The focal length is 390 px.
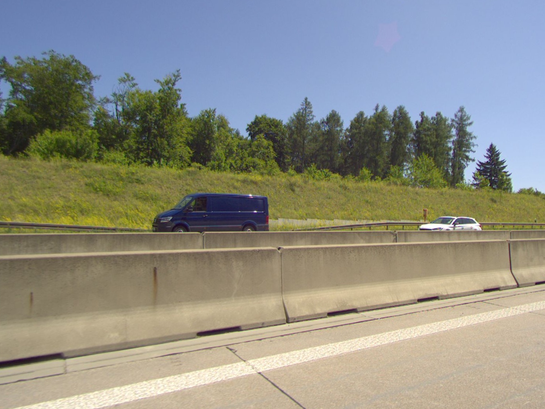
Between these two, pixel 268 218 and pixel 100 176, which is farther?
pixel 100 176

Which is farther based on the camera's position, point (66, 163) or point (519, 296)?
point (66, 163)

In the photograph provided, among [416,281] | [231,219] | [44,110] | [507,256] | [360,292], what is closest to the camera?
[360,292]

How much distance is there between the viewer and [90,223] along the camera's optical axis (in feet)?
71.7

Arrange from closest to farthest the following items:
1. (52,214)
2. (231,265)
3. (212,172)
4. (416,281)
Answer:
(231,265)
(416,281)
(52,214)
(212,172)

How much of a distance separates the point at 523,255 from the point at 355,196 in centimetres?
3335

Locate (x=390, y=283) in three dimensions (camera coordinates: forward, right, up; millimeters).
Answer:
(6589, 2048, -1316)

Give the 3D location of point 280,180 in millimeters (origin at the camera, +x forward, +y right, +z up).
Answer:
(39637, 842, 2350)

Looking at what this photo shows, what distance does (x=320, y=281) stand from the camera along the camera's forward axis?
19.2 ft

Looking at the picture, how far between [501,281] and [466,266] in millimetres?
1071

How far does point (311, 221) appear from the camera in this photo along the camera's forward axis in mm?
28569

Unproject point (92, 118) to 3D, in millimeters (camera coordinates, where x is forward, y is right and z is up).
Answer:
(63068, -28648, 13153)

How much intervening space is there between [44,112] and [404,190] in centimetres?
5084

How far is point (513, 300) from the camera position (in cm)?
660

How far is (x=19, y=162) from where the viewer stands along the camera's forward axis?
2922cm

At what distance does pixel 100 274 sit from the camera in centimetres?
431

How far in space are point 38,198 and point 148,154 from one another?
27.3 metres

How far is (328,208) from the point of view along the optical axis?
124ft

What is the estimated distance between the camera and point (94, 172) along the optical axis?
101 ft

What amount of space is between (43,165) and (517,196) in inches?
2553

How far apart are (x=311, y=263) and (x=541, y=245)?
275 inches

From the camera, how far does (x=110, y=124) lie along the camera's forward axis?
62.9 meters

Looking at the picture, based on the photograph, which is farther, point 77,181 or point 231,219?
point 77,181
